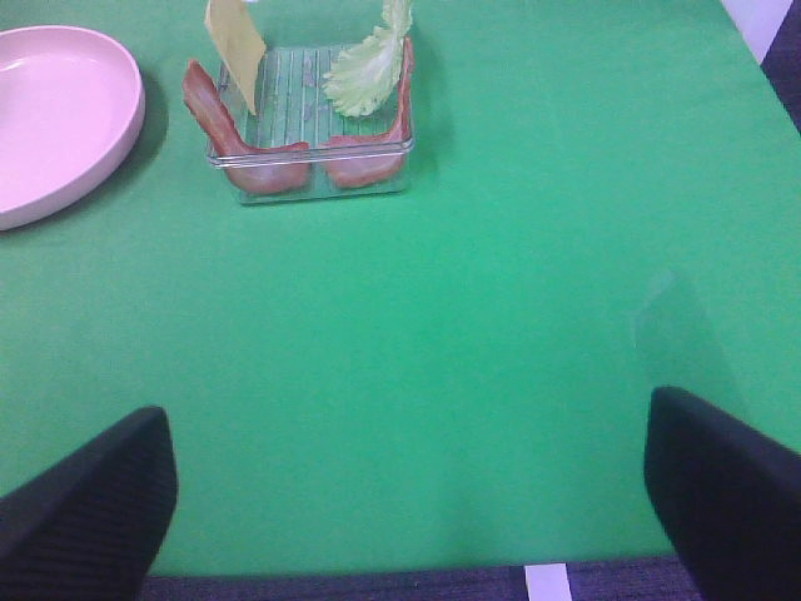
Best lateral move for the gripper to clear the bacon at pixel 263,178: right.
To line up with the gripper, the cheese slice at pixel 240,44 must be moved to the right in this image.
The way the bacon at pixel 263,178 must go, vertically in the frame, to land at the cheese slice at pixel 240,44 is up.
